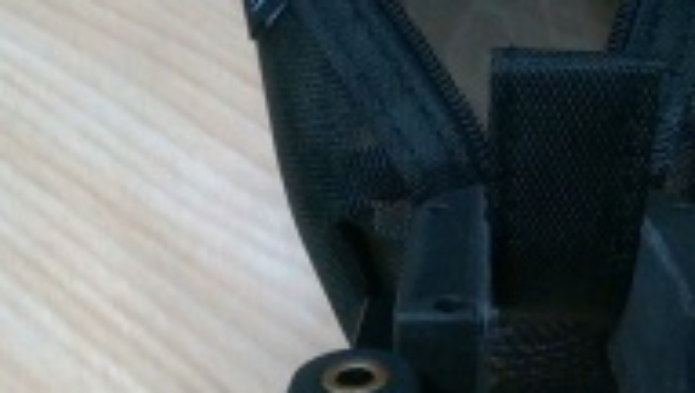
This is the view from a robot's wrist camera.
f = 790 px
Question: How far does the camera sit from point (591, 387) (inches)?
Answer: 5.3 inches.

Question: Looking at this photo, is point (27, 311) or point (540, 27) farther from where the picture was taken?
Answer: My answer is point (540, 27).

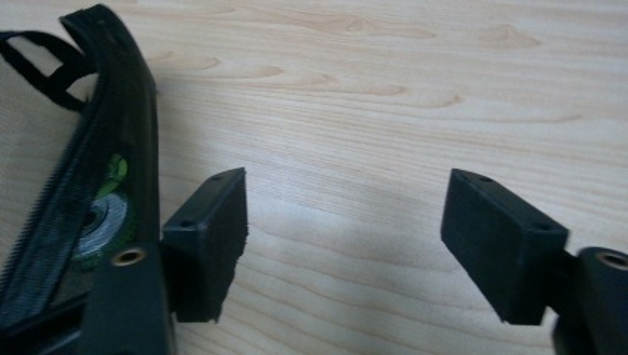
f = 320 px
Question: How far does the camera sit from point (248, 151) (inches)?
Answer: 7.5 inches.

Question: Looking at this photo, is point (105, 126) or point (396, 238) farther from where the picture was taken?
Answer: My answer is point (396, 238).

